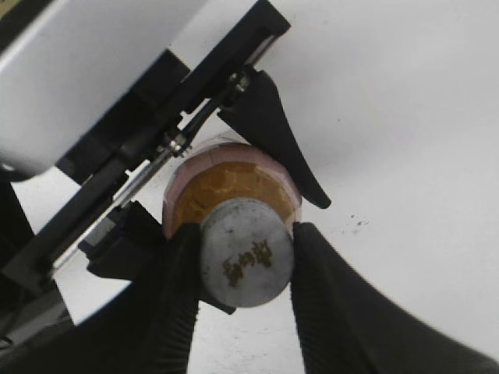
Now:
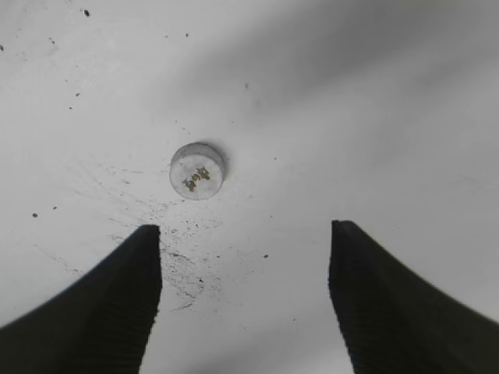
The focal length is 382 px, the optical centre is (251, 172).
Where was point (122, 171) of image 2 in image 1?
[238, 329]
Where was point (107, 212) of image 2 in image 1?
[219, 356]
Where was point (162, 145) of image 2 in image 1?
[266, 316]
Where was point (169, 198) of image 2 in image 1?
[260, 351]
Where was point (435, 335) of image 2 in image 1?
on the gripper
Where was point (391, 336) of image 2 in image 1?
on the gripper
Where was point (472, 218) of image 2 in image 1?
out of view
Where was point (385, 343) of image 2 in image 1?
on the gripper
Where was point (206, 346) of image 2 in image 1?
out of view
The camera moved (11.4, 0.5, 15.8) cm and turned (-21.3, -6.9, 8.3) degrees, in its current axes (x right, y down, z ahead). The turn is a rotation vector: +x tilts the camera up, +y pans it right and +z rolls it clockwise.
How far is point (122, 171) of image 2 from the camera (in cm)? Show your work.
Match in image 1: (238, 329)
Lens distortion: small
Without the rotation = (238, 329) rotated by (21.3, 6.9, -8.3) degrees = (295, 177)
Parallax in x = 295 - 122 = 173 px
Pixels from centre = 295 - 251 = 44 px
Depth = (focal length * move right - pixels from centre * move ahead) / parallax = (382 * 11.4 - 44 * 15.8) / 173 = (4354.8 - 695.2) / 173 = 3659.6 / 173 = 21.2 cm
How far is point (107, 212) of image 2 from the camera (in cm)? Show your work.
Match in image 1: (219, 356)
Lens distortion: small
Without the rotation = (219, 356) rotated by (21.3, 6.9, -8.3) degrees = (281, 201)
Parallax in x = 281 - 107 = 174 px
Pixels from centre = 281 - 251 = 30 px
Depth = (focal length * move right - pixels from centre * move ahead) / parallax = (382 * 11.4 - 30 * 15.8) / 174 = (4354.8 - 474) / 174 = 3880.8 / 174 = 22.3 cm
